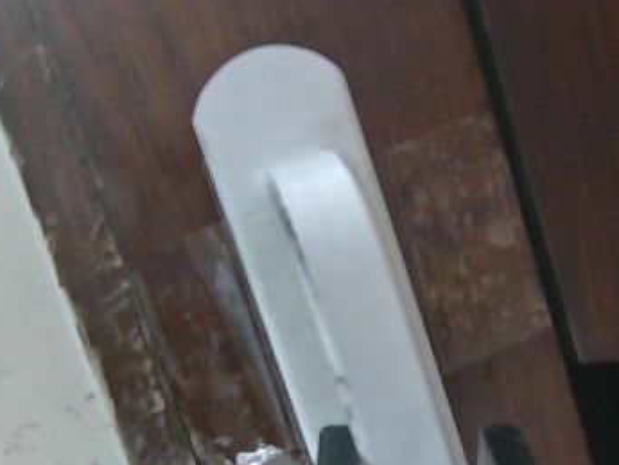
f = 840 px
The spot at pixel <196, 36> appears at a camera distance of 15.8 cm.
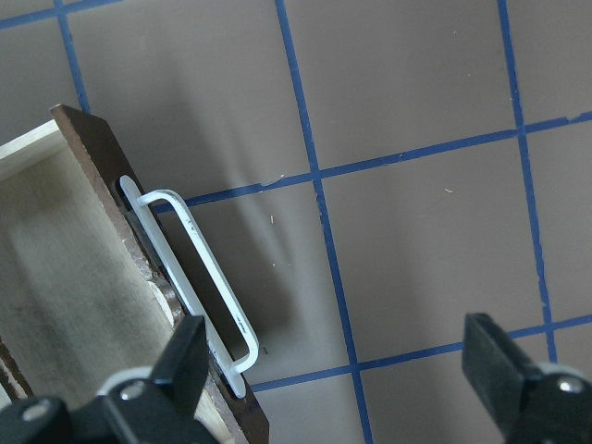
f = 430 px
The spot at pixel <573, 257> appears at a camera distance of 50.7 cm.
